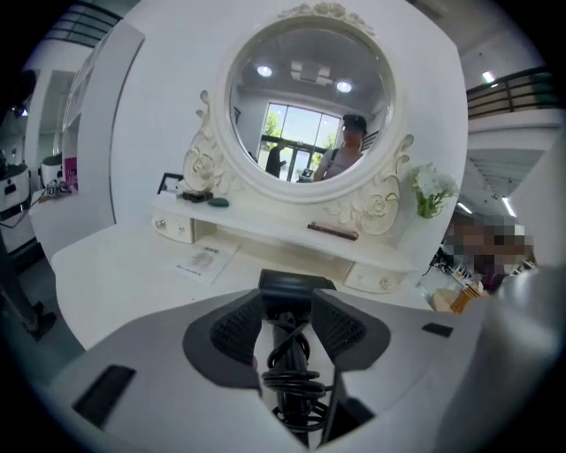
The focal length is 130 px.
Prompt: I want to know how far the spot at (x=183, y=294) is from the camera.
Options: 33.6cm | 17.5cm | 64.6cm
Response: 17.5cm

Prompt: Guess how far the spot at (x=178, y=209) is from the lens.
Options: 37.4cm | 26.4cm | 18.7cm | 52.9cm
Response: 26.4cm

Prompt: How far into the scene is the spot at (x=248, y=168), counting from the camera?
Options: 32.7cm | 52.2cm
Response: 32.7cm

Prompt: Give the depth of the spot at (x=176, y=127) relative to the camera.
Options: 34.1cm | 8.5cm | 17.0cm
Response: 34.1cm

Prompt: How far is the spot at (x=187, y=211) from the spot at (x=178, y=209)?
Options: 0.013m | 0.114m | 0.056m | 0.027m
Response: 0.027m

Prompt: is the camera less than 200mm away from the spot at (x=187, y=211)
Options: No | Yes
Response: No

